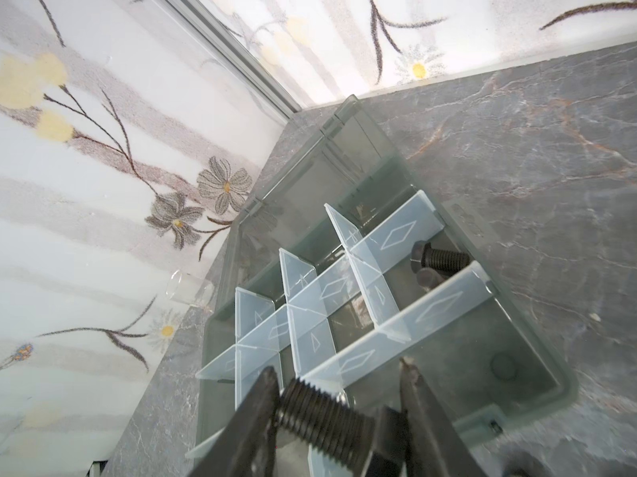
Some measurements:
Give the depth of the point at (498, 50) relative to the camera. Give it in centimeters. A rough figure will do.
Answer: around 27 centimeters
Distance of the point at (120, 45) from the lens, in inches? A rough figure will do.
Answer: around 17 inches
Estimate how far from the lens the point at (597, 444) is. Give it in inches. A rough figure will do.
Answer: around 5 inches
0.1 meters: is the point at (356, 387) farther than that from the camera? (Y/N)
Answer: Y
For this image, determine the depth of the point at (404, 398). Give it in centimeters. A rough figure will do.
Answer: around 8 centimeters
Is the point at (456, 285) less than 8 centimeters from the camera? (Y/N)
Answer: N
